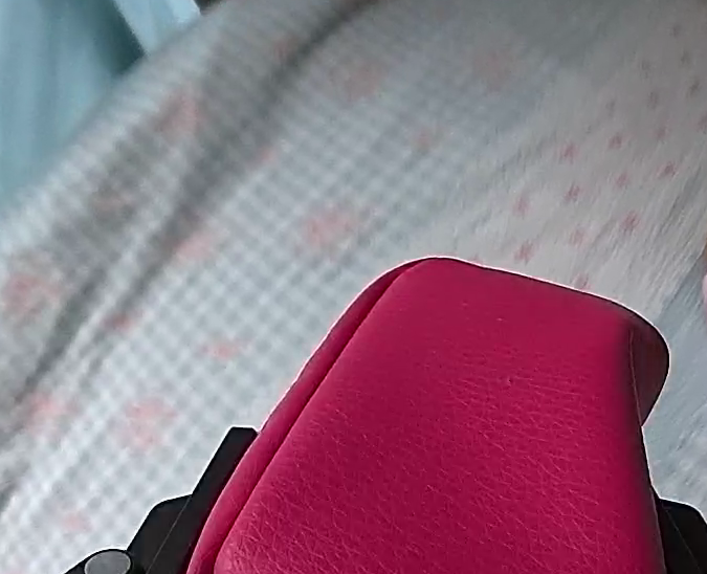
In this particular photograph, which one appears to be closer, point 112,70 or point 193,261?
point 193,261

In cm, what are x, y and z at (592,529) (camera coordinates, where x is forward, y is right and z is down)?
(7.4, 3.0, 3.1)

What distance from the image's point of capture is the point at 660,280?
41.6 centimetres

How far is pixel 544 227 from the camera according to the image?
1.501 feet

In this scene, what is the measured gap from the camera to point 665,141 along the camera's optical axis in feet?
1.513

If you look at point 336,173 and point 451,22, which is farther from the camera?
point 451,22

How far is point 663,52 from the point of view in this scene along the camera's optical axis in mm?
502

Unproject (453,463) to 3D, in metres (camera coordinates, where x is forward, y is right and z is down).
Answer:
(0.085, 0.013, 0.024)

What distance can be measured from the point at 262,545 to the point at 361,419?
2.6 centimetres

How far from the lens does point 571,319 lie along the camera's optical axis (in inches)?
4.45

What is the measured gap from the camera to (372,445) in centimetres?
8.7

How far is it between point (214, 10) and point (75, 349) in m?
0.352

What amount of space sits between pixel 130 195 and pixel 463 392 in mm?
498

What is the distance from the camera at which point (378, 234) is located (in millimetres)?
493

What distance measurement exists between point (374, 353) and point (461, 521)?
37mm

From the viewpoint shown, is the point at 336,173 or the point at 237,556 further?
the point at 336,173

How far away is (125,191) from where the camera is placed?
1.763 feet

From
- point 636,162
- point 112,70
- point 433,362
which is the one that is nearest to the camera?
point 433,362

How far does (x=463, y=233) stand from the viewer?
47.3 centimetres

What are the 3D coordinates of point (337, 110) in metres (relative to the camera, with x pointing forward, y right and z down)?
(0.554, -0.016, -0.155)

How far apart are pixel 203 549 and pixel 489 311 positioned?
0.222 feet

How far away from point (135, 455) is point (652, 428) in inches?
14.49

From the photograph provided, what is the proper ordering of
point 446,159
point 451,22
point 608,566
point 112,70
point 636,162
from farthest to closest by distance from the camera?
point 112,70 → point 451,22 → point 446,159 → point 636,162 → point 608,566
